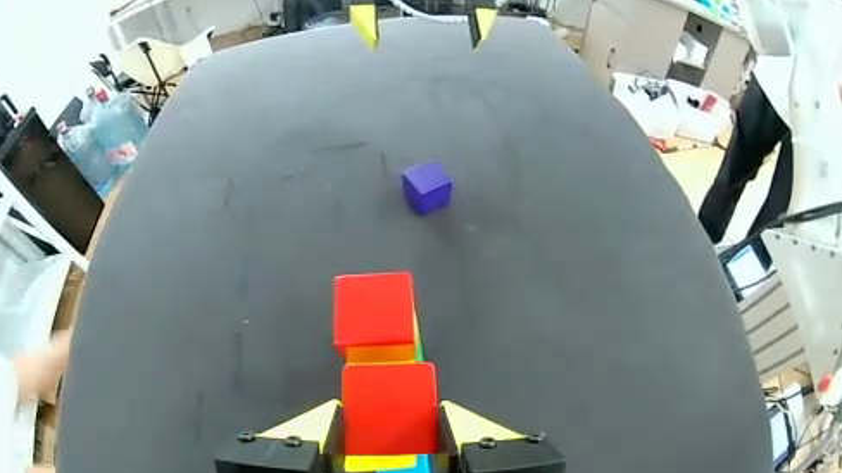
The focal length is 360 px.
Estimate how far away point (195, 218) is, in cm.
33.5
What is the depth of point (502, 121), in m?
0.377
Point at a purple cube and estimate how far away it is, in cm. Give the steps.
Position in the image: (428, 187)
Endpoints: (419, 165), (436, 209)
Apparent size = sqrt((436 - 419)^2 + (209 - 165)^2) = 47 px
Real size ≈ 4.0 cm
Depth = focal length * real size / apparent size = 360 * 4.0 / 47 = 30.6 cm
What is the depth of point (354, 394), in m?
0.110
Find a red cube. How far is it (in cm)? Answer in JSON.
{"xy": [390, 399], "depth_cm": 10.9}
